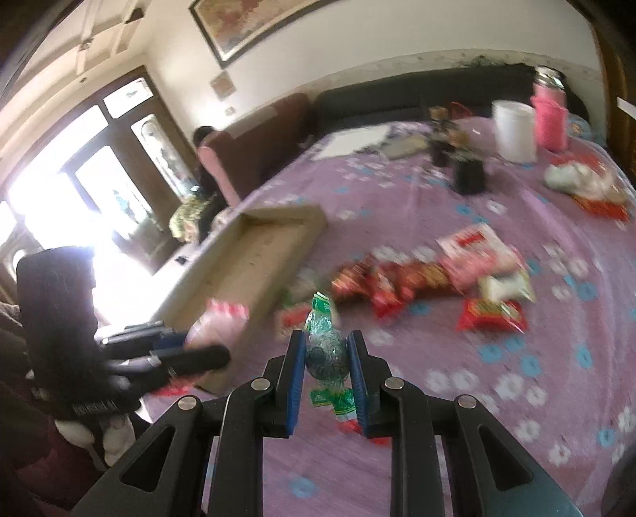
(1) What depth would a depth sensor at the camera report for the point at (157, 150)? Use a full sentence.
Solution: In camera coordinates, the point at (157, 150) has a depth of 231.8cm.
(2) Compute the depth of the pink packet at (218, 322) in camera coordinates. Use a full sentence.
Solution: The camera depth at the pink packet at (218, 322) is 14.7cm.
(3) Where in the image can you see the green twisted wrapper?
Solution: (326, 354)
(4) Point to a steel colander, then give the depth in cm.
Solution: I can't spot any steel colander.
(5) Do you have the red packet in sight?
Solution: yes
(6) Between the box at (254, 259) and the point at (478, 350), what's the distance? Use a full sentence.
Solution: The distance from the box at (254, 259) to the point at (478, 350) is 33.4cm.
